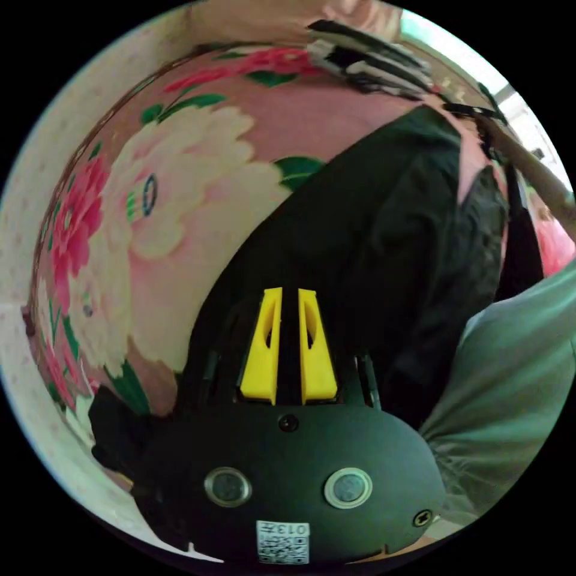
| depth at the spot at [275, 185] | 24.3cm |
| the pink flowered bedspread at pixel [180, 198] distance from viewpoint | 24.2cm |
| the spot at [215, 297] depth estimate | 23.7cm |
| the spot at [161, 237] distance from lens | 24.4cm |
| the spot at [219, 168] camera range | 24.2cm |
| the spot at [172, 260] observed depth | 24.4cm |
